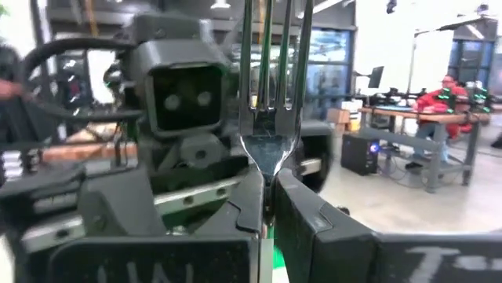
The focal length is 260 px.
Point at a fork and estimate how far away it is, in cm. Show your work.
Location: (269, 121)
Opposite edges: (239, 102), (301, 107)
Size in the image = √((301 - 239)² + (107 - 102)²) = 62 px
Actual size ≈ 2.7 cm
Depth = focal length · actual size / size in the image = 260 · 2.7 / 62 = 11.3 cm
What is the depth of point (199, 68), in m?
0.146
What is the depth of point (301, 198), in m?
0.077
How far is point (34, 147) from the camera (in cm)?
132.5
